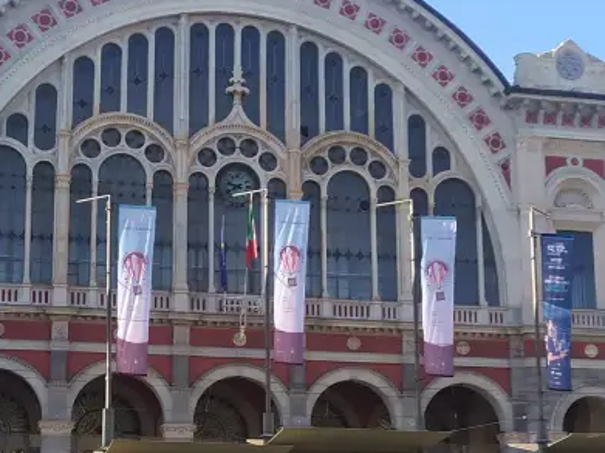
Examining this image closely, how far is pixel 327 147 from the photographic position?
47.2m

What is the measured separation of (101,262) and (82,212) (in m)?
2.19

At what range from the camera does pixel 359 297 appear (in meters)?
45.8

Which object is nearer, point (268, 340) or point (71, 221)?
point (268, 340)

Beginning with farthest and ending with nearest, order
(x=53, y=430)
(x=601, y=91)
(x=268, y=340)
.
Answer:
(x=601, y=91)
(x=53, y=430)
(x=268, y=340)

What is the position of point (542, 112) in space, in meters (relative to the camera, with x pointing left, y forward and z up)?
(-9.72, 49.32, 4.62)

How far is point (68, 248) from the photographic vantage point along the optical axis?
43.3 m

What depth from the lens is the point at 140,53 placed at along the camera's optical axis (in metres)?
46.1

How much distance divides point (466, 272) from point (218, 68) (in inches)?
501

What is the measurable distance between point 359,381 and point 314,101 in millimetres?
11395

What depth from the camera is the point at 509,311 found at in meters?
46.6

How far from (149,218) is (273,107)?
10644mm

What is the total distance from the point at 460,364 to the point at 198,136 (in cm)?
1330

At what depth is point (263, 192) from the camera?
35.6m

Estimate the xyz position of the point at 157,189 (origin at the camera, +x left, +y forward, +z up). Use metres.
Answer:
(5.57, 45.05, 1.42)

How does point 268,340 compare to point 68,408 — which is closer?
point 268,340

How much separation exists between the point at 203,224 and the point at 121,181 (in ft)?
11.6

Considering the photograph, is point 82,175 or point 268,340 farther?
point 82,175

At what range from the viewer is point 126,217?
37.9 m

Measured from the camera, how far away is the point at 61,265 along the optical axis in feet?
139

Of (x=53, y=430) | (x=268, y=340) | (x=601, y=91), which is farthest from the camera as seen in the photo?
(x=601, y=91)

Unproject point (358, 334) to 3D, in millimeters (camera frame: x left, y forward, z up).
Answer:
(-2100, 44745, -4104)

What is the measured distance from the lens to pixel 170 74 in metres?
46.2
